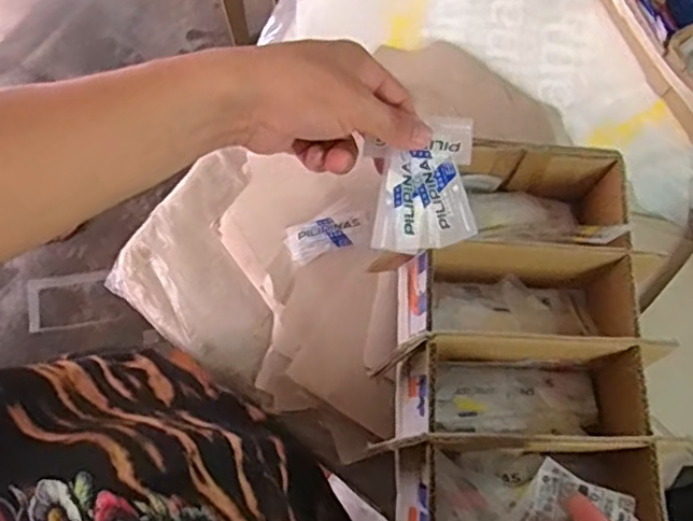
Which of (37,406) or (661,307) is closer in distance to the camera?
(37,406)

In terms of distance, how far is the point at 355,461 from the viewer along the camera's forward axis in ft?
1.73

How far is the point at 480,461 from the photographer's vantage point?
463 millimetres

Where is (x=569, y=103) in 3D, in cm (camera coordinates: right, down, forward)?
(20.3, -14.2, 60.9)

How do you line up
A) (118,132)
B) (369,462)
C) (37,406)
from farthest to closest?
(369,462), (118,132), (37,406)

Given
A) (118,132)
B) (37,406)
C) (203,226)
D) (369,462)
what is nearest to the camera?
(37,406)

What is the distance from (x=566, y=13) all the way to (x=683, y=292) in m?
0.28

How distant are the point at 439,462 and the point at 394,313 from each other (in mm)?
123

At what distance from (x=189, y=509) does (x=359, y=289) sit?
263mm

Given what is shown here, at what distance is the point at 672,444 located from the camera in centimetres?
42.8

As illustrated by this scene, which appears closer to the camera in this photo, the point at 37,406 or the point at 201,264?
the point at 37,406

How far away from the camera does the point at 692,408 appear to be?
0.54 metres

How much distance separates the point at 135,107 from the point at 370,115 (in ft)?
0.42

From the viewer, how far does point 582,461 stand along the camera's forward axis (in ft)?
1.50

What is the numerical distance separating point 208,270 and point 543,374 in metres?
0.29

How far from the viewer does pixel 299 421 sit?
551 mm

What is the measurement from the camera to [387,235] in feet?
1.37

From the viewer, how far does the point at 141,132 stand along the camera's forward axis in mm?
359

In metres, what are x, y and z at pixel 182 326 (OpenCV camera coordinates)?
(-0.141, 0.057, 0.577)

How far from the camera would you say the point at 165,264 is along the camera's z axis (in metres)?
0.58

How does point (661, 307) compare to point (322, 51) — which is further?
point (661, 307)

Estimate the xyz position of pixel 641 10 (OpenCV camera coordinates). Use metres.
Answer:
(0.250, -0.211, 0.566)

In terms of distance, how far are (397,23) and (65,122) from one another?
1.227ft
